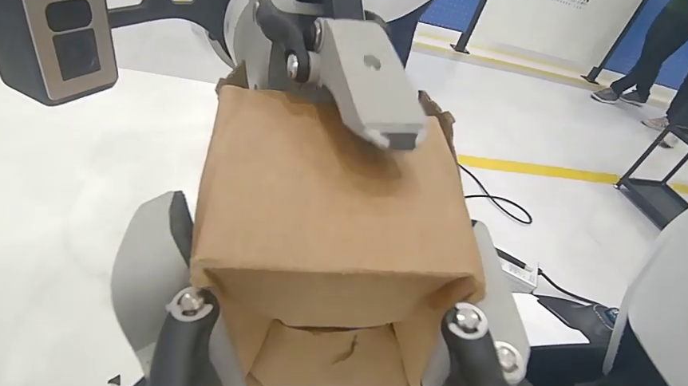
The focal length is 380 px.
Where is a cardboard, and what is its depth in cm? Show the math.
Pixel: (334, 251)
Endpoints: (196, 221), (482, 273)
Apparent size = √((482 - 196)² + (273 - 221)²) = 291 px
Real size ≈ 7.4 cm
Depth = focal length × real size / apparent size = 380 × 7.4 / 291 = 9.7 cm
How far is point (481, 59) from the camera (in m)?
3.15
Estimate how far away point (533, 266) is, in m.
1.44
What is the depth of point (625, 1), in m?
3.06
